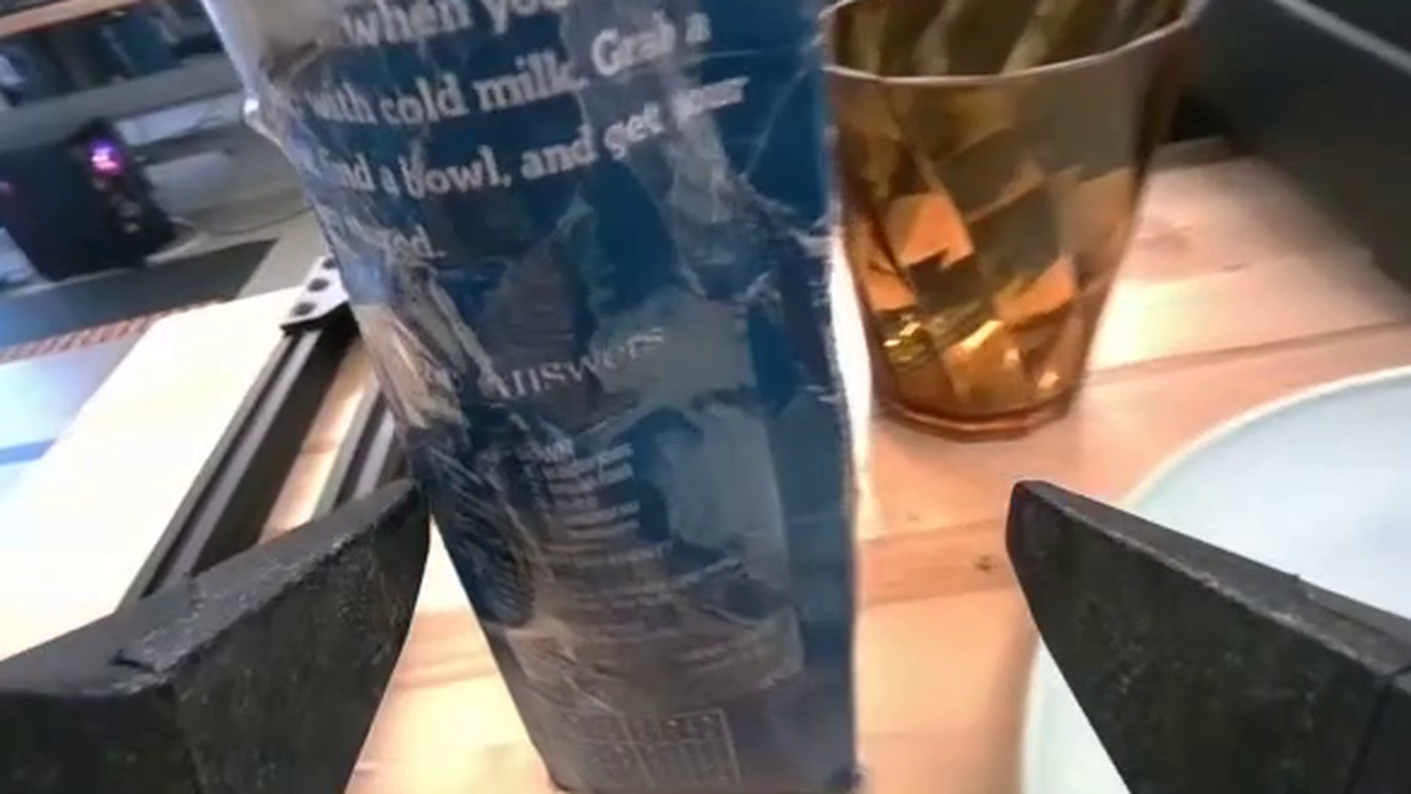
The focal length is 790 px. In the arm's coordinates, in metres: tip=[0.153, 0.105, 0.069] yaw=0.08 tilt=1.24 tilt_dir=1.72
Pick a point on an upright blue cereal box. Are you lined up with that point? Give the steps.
Upright blue cereal box: pixel (623, 418)
Spot straight below the gripper: (723, 513)
Offset right in the image ≈ -0.009 m
Offset up in the image ≈ -0.002 m
Image right, in the arm's axes = (cos(yaw), sin(yaw)) = (cos(0.08), sin(0.08)) = (0.997, 0.080)
Image up, in the arm's axes = (-sin(yaw), cos(yaw)) = (-0.080, 0.997)
Move = offset right × image right + offset up × image up = -0.009 × (0.997, 0.080) + (-0.002) × (-0.080, 0.997) = (-0.009, -0.003) m
Target = tip + move = (0.153, 0.105) + (-0.009, -0.003) = (0.144, 0.102) m
Distance to move = √((-0.009)² + (-0.003)²) = 0.009 m
Lined up (within 0.02 m)? 0.009 < 0.02, so yes
